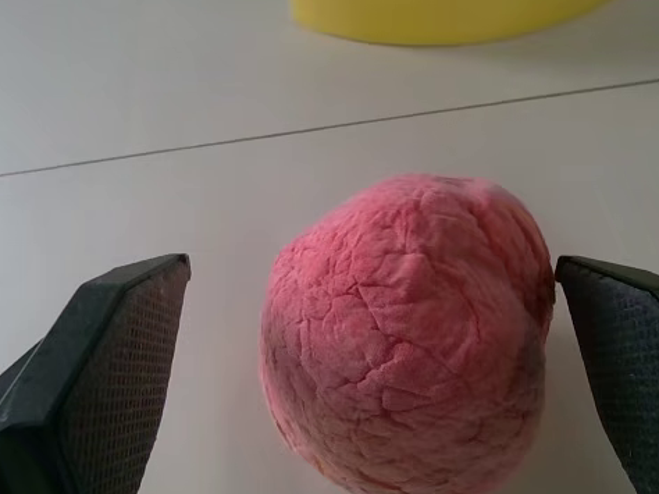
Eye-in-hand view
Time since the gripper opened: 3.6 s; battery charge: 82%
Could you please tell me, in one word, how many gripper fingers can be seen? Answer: Two
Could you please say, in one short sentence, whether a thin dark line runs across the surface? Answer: Yes, a thin dark line runs across the surface.
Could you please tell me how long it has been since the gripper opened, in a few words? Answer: 3.6 seconds
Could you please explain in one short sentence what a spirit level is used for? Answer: A spirit level is used to check whether a surface is perfectly horizontal or vertical.
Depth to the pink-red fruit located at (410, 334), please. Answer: approximately 8.0 centimeters
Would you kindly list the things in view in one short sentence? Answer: There is a wrinkled pinkish-red round object, part of a yellow object with a curved edge, and dark gripper fingers over a pale surface.
